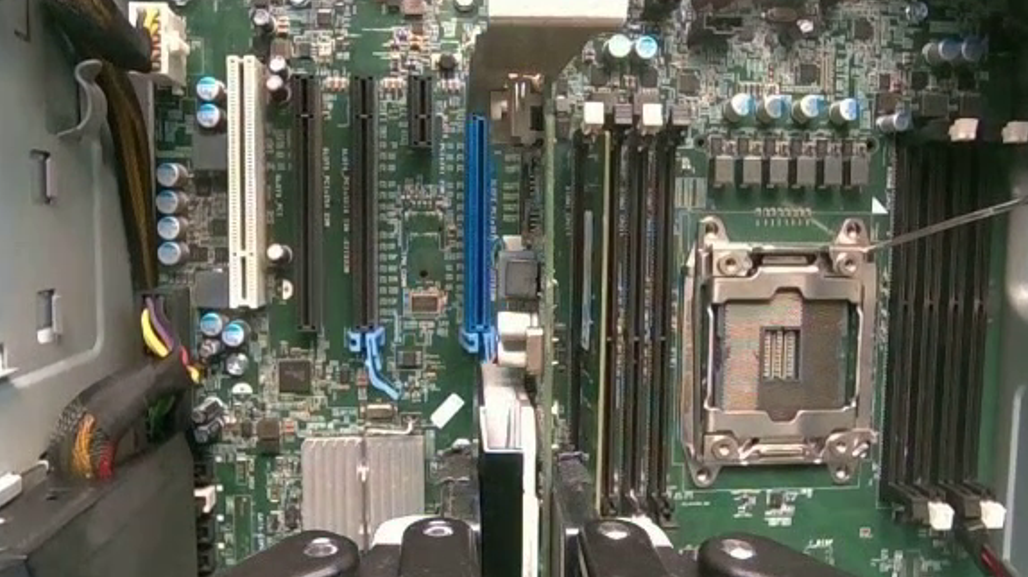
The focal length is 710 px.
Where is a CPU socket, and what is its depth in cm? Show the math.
Location: (778, 316)
Endpoints: (779, 244), (779, 463)
Apparent size = 463 - 244 = 219 px
Actual size ≈ 8.3 cm
Distance = focal length * actual size / apparent size = 710 * 8.3 / 219 = 26.9 cm
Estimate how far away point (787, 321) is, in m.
0.265
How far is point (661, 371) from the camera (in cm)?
26.4
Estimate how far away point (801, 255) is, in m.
0.265
